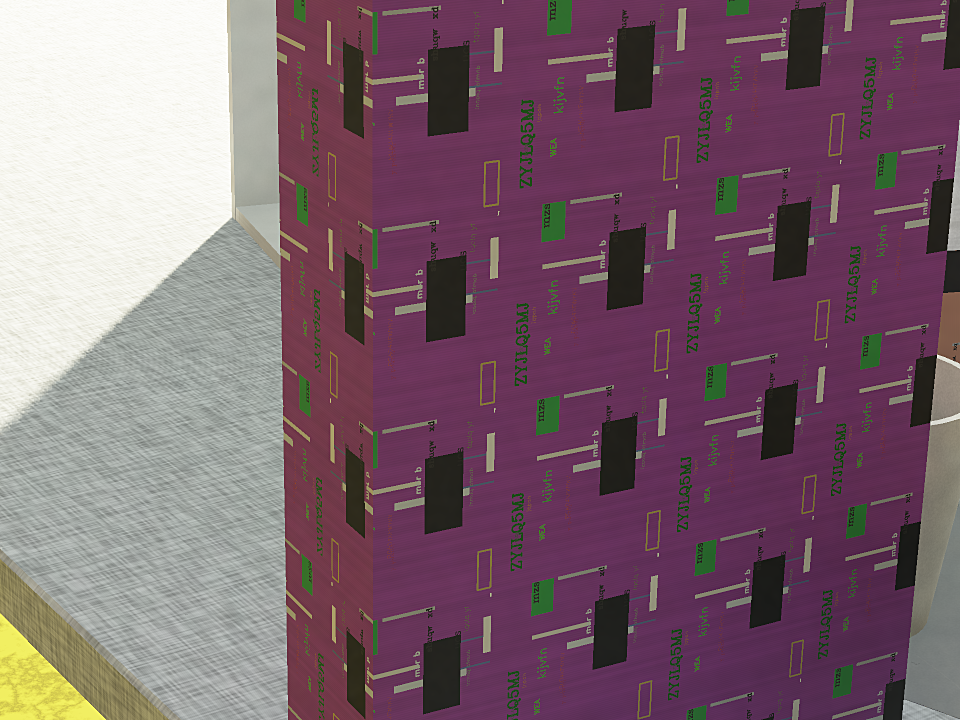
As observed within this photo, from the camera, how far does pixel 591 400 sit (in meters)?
0.632

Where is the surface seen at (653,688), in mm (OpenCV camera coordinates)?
(53, 101, 680)

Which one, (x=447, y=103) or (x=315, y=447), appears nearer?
(x=447, y=103)

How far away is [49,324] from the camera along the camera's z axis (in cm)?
110.9

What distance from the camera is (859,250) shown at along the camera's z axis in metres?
0.663

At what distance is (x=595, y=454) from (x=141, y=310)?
1.755 ft

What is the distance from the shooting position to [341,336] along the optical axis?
1.994 feet

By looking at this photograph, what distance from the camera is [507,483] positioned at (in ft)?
2.058

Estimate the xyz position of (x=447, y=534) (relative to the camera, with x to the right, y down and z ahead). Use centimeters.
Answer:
(-0.9, 4.9, 62.3)

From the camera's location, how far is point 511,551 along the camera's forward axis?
2.087 feet

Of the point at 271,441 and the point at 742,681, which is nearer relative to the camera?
the point at 742,681

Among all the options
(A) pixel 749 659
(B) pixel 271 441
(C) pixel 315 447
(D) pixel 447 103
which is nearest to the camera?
(D) pixel 447 103

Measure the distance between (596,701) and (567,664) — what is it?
19 millimetres

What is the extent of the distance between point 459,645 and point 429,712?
0.071ft

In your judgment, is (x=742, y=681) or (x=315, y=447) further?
(x=742, y=681)

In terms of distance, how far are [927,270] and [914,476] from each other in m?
0.069

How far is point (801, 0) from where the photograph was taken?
24.51 inches

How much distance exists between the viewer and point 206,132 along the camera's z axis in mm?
1450

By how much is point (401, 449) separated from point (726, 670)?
15.0 cm

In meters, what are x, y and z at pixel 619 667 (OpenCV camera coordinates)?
(0.042, 0.093, 0.671)

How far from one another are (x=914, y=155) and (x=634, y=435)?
12.0cm

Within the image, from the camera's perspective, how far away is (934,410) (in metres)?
0.830

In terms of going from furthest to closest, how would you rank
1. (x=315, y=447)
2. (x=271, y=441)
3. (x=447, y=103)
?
(x=271, y=441)
(x=315, y=447)
(x=447, y=103)
